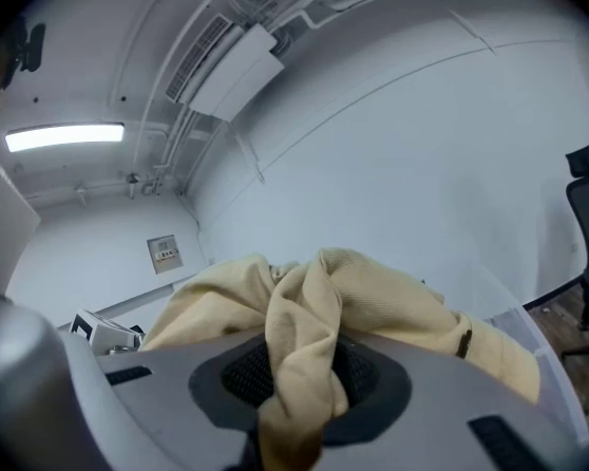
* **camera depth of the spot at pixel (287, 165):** 1.48 m
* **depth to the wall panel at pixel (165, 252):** 2.14 m
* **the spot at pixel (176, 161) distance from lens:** 1.98 m
